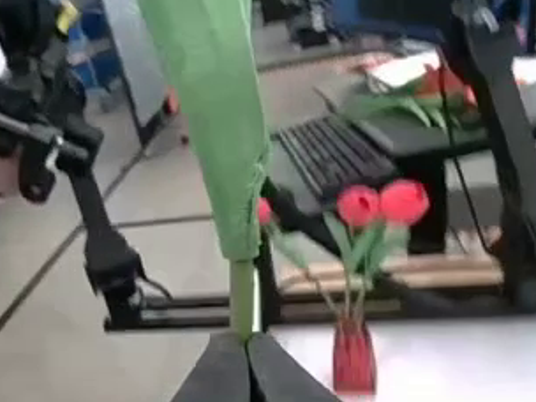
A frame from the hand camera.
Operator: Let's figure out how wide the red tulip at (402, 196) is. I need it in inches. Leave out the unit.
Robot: 1.6
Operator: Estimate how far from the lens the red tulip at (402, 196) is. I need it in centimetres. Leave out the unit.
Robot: 51.7
